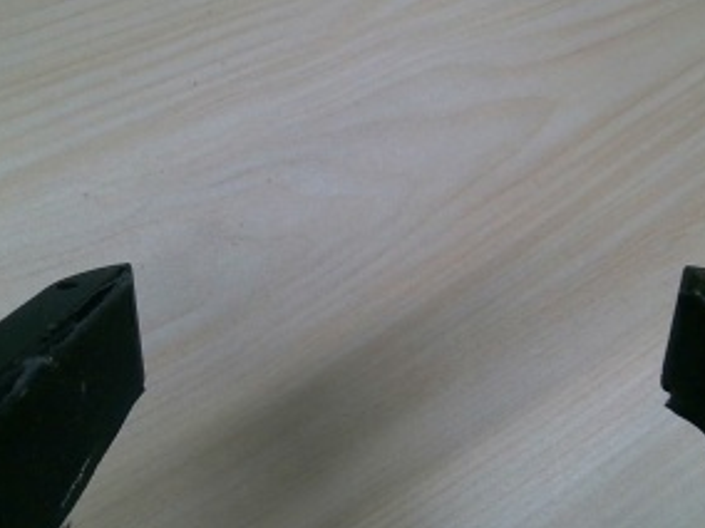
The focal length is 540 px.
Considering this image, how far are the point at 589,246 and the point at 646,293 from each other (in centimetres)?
2.2

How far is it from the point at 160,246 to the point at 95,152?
0.03m

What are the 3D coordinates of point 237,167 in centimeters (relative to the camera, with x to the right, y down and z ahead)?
(-3.4, -2.8, 15.6)

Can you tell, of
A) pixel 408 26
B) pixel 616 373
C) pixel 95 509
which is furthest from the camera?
pixel 408 26

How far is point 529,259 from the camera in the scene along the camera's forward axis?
160mm

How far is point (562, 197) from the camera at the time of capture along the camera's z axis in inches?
6.59

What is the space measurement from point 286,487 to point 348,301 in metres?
0.05

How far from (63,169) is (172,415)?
7.5 centimetres

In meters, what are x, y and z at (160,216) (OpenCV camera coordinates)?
(-0.053, -0.013, 0.150)

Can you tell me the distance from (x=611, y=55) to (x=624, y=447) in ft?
0.42

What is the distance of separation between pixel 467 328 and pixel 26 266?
120 millimetres

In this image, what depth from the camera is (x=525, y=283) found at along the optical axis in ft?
0.52

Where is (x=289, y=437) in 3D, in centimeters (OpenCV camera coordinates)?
(-1.6, 4.4, 13.8)

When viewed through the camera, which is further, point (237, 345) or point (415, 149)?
point (415, 149)

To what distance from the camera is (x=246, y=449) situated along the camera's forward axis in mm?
136

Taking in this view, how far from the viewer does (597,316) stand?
15.8 cm

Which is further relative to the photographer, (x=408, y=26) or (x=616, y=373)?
(x=408, y=26)

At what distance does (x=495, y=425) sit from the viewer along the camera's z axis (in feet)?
0.48

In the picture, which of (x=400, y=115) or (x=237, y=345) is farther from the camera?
(x=400, y=115)

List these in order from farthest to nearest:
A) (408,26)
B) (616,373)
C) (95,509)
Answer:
(408,26) → (616,373) → (95,509)

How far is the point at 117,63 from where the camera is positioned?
161 millimetres

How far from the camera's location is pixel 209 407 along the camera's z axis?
0.452 ft

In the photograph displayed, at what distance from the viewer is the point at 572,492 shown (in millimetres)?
143
